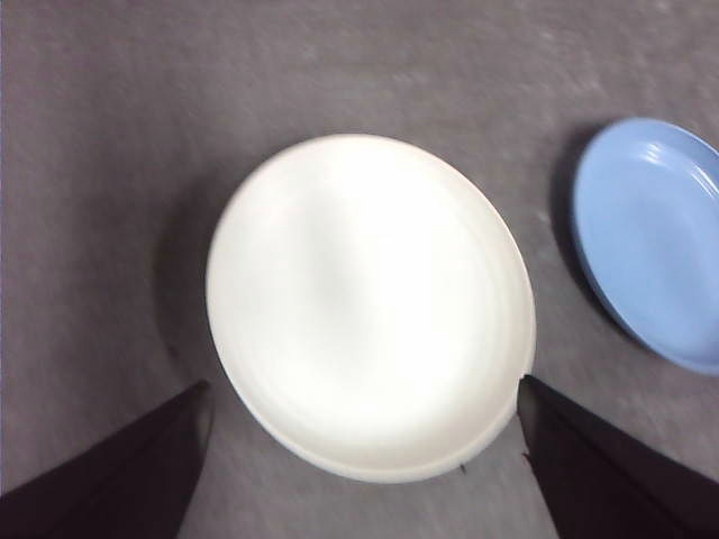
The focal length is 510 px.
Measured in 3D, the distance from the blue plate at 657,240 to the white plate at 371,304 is 250 mm.
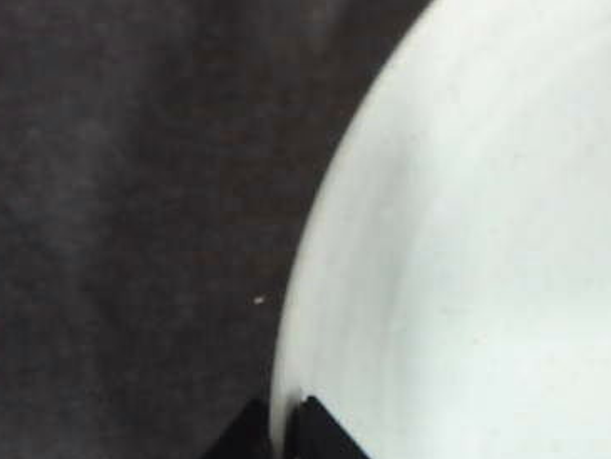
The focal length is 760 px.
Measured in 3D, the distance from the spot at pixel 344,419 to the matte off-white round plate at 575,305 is 49 mm.
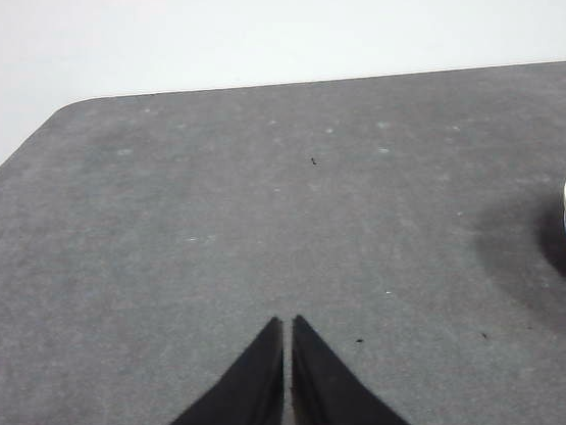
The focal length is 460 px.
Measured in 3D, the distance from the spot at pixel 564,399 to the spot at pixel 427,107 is 430 mm.
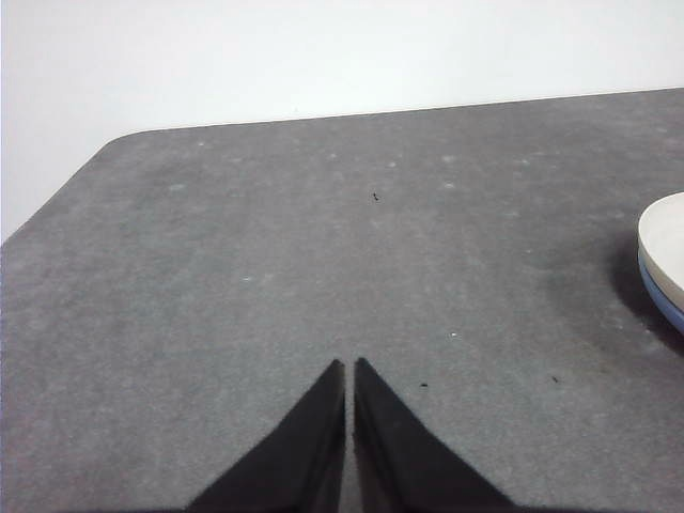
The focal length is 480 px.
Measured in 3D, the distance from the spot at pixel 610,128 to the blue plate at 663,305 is 394 mm.
